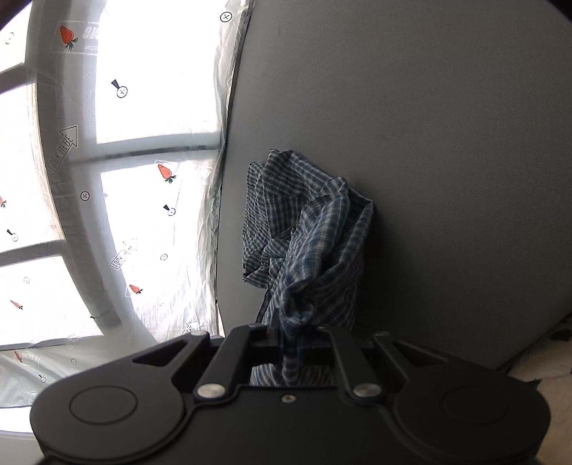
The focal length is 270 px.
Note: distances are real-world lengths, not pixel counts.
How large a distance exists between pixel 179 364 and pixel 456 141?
22.8 centimetres

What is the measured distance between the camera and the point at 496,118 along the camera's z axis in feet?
0.44

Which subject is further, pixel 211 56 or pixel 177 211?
pixel 177 211

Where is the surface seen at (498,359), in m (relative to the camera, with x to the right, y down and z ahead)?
(0.171, 0.092, 0.158)

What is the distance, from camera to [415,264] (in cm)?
23.2

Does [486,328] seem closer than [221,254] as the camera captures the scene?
Yes

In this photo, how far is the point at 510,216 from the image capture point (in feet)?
0.47

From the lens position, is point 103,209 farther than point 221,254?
No

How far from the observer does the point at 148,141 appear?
562mm

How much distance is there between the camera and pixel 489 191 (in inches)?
6.13

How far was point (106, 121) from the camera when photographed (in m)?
0.46

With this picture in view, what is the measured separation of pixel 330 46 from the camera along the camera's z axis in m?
0.27

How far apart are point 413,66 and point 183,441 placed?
0.28 meters

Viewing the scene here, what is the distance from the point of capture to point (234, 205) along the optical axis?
66.9 cm

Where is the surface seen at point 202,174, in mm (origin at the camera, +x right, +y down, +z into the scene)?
(-256, -212, 723)

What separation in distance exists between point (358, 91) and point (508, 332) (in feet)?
0.91

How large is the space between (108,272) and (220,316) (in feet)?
1.63

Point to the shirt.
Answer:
(314, 251)
